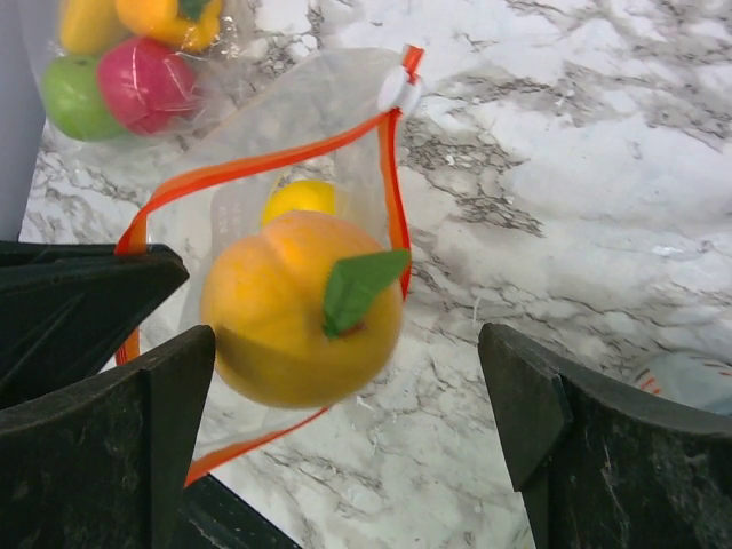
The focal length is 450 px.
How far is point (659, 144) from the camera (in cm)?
30.2
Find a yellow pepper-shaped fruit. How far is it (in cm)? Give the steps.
Pixel: (187, 25)
Opposite edges: (126, 26), (219, 26)
Size in the image = 219 - 126 = 93 px
Actual size ~ 7.8 cm
Distance from the camera = focal length * actual size / size in the image = 450 * 7.8 / 93 = 37.7 cm
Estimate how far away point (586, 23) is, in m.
0.310
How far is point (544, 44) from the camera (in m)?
0.321
